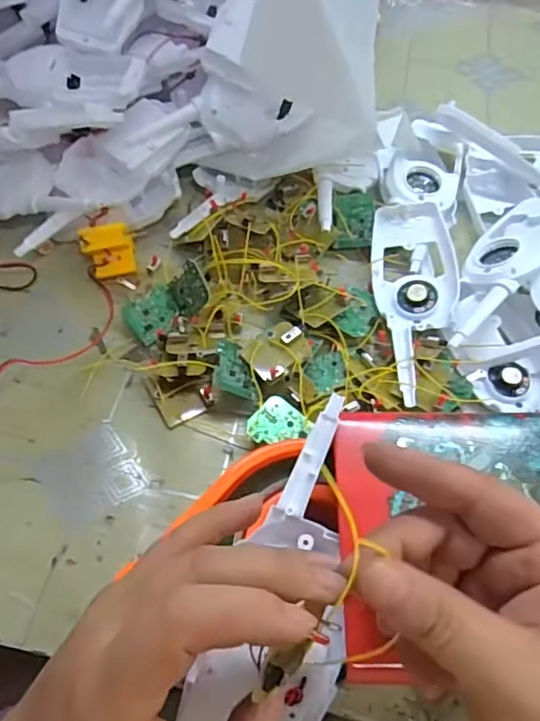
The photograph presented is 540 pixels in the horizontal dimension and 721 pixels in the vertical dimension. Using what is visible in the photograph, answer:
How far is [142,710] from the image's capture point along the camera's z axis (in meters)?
0.162

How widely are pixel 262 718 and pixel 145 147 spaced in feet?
1.268

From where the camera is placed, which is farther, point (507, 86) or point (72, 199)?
point (507, 86)

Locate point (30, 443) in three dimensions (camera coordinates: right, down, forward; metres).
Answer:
(-0.156, 0.054, 0.369)

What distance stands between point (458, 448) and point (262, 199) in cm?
28.5

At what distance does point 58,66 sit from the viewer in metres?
0.427

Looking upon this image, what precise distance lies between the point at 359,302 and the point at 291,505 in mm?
195

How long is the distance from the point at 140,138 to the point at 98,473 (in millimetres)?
253

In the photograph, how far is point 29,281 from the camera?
16.85 inches

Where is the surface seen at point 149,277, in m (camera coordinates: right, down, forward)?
(-0.092, -0.063, 0.432)

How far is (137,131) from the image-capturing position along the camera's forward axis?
0.432m

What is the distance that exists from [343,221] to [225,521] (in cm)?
29.6

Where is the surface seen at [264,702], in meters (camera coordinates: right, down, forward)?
(-0.002, 0.112, 0.184)

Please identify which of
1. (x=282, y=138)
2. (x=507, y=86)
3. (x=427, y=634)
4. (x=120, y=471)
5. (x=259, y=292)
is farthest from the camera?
(x=507, y=86)

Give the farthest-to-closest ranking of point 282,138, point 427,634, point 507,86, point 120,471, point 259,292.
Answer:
1. point 507,86
2. point 282,138
3. point 259,292
4. point 120,471
5. point 427,634

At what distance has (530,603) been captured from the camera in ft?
0.588

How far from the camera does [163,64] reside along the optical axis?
0.460m

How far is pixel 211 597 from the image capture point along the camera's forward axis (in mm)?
160

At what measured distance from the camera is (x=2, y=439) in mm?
370

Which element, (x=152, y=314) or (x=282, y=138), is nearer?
(x=152, y=314)

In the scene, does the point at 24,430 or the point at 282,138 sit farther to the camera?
the point at 282,138

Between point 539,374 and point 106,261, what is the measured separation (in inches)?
12.80

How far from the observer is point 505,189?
0.475 metres
